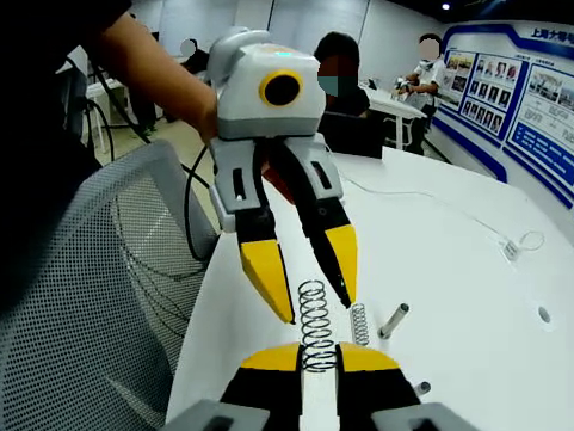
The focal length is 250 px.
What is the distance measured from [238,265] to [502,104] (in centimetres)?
331.1

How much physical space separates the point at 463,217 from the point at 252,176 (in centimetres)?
55.6

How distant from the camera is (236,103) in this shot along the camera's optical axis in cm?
14.9

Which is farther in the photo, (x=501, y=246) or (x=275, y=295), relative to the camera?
(x=501, y=246)

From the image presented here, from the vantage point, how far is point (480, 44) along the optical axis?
7.032ft

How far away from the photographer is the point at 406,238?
1.339ft

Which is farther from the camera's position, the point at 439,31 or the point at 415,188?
the point at 439,31

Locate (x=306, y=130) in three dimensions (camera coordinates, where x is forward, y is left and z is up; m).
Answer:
(0.182, -0.013, 0.064)

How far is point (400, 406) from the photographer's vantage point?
5.1 cm

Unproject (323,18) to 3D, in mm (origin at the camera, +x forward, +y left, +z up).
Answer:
(3405, -499, 3490)

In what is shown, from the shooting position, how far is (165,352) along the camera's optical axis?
0.25m

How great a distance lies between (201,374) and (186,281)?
0.460ft

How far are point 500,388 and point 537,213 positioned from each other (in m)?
0.91

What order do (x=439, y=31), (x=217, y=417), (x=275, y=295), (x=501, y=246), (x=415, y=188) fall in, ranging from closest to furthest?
(x=217, y=417), (x=275, y=295), (x=501, y=246), (x=415, y=188), (x=439, y=31)

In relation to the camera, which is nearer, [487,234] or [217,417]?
[217,417]

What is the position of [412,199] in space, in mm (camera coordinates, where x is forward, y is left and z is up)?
(528, -287, 38)

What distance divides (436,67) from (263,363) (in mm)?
2820

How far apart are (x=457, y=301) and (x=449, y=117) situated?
158.97 inches

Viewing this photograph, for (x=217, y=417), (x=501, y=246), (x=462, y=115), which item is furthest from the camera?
(x=462, y=115)

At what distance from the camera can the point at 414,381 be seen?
0.668 ft

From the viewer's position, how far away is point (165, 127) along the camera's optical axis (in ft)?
10.07

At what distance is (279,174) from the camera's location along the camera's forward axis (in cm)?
19.9

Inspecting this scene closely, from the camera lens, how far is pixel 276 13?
3.43m
